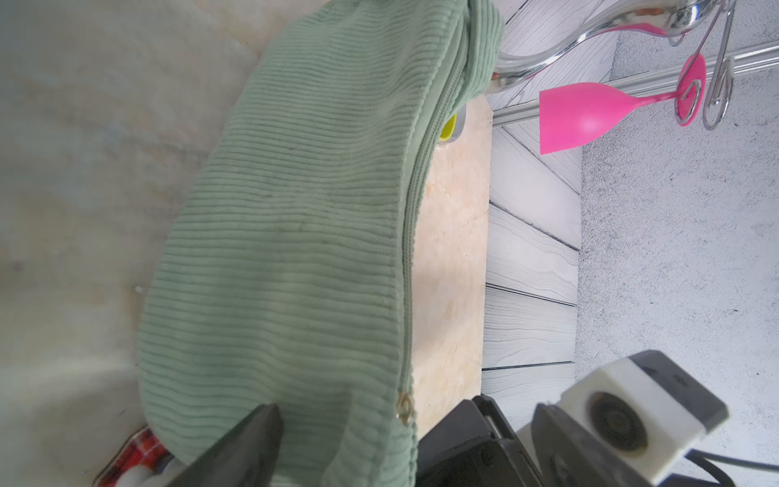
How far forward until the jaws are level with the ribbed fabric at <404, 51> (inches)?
3.9in
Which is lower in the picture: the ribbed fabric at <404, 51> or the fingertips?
the fingertips
